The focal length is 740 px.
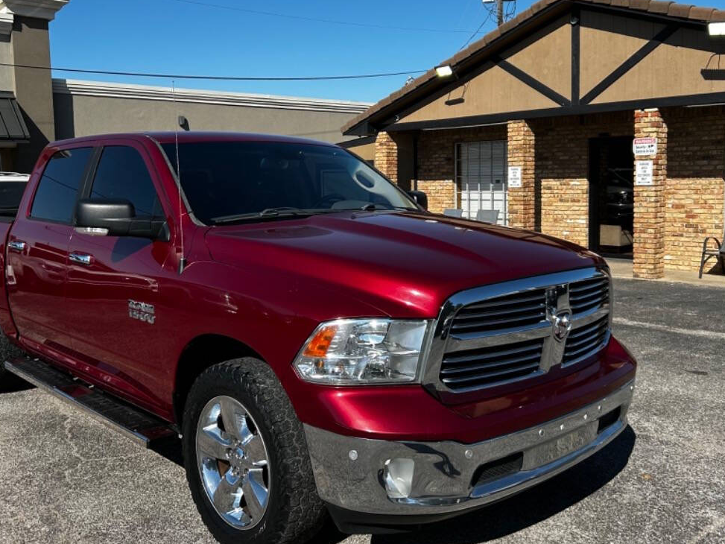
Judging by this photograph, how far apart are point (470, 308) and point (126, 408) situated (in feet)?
7.09

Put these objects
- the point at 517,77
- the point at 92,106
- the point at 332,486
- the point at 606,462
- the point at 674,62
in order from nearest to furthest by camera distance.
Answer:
the point at 332,486, the point at 606,462, the point at 674,62, the point at 517,77, the point at 92,106

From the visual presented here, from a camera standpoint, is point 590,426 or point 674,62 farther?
point 674,62

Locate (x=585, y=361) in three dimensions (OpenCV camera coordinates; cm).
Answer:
(102, 41, 347)

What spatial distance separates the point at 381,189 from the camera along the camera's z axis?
4699 mm

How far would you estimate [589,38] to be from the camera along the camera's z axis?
12759 mm

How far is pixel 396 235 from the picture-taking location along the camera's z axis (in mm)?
3424

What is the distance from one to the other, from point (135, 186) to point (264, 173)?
726 mm

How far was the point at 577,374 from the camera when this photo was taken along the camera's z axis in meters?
3.36

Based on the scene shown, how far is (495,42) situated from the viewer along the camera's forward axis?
13.9 metres

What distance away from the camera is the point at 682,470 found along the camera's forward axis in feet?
14.0

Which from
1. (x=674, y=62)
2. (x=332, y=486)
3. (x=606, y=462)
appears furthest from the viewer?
(x=674, y=62)

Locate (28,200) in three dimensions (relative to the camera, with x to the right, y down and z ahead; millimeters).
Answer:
(-2363, -503, 5178)

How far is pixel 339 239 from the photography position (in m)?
3.32

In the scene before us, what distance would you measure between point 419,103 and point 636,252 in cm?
579

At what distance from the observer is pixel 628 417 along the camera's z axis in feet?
17.0

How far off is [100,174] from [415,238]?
2165 mm

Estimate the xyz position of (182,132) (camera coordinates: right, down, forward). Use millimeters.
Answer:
(-1060, -824, 4327)

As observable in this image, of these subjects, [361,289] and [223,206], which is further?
[223,206]

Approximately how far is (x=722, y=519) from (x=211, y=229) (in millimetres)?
2822

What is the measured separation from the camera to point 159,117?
2076 centimetres

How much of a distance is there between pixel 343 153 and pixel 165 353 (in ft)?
6.36
